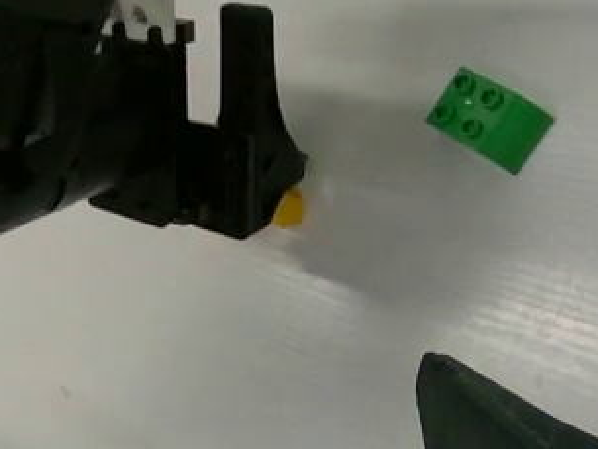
1. what is distance of the point at (251, 189) to the camera
(Unit: centimetres)
Close to 33.3 cm.
2. If you measured from the camera, would the point at (42, 26) or the point at (344, 334) be closer?
Going with the point at (42, 26).
3. I want the one farther from the camera, the point at (136, 357) or the point at (6, 295).
The point at (6, 295) is deeper.
4. Judging by depth only, is the point at (67, 357) nearer to the viewer than the point at (157, 53)? (Y/N)
N.
5. Give me the direct distance from the point at (67, 357) to the point at (6, 295). (Unit: centimetres)
I'd say 8.3 cm.
6. How long would a straight line from the point at (42, 26) to the point at (251, 189) be (centimetres)?
About 14.2 cm apart.
